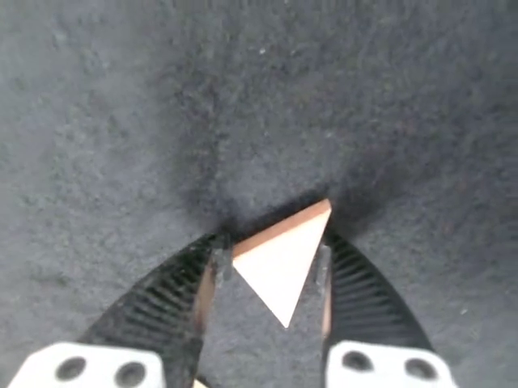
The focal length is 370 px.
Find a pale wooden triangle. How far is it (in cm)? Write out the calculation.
Position in the image: (273, 259)
Opposite edges: (244, 240), (310, 265)
Span in the image = √((310 - 244)² + (265 - 240)²) = 71 px
Physical span ≈ 2.2 cm
Distance from the camera = focal length × physical span / span in the image = 370 × 2.2 / 71 = 11.5 cm
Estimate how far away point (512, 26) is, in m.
0.085
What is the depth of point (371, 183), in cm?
10.8
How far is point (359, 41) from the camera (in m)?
0.088
